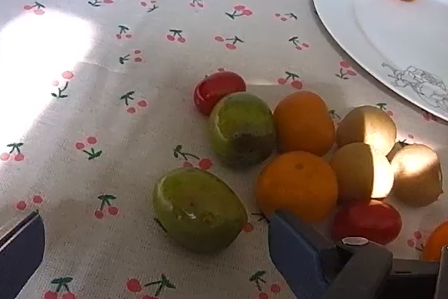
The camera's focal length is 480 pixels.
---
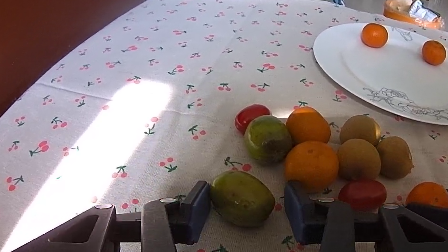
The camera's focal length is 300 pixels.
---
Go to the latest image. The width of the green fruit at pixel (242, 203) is 3.5cm.
